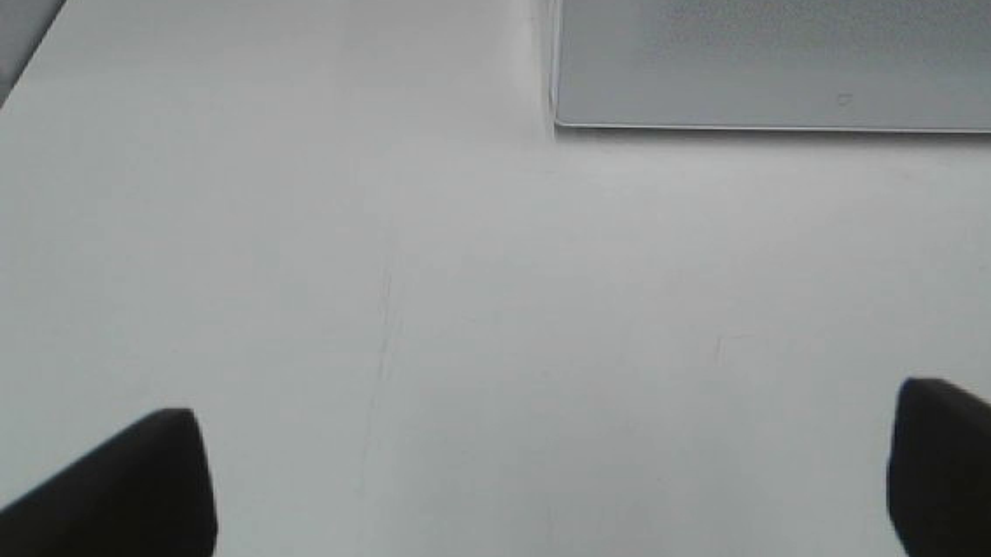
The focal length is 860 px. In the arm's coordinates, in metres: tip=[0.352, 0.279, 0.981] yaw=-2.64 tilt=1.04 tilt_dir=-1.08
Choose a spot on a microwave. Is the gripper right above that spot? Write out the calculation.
Microwave: pixel (822, 6)
Spot straight below the gripper: below the image
Offset right in the image ≈ 0.150 m
Offset up in the image ≈ 0.342 m
Image right, in the arm's axes = (cos(yaw), sin(yaw)) = (cos(-2.64), sin(-2.64)) = (-0.877, -0.481)
Image up, in the arm's axes = (-sin(yaw), cos(yaw)) = (0.481, -0.877)
Move = offset right * image right + offset up * image up = 0.150 * (-0.877, -0.481) + 0.342 * (0.481, -0.877) = (0.033, -0.372) m
Goal = tip + move = (0.352, 0.279) + (0.033, -0.372) = (0.385, -0.093) m
Distance to move = sqrt(0.033^2 + (-0.372)^2) = 0.373 m
Lined up (within 0.02 m)? 0.373 >= 0.02, so no
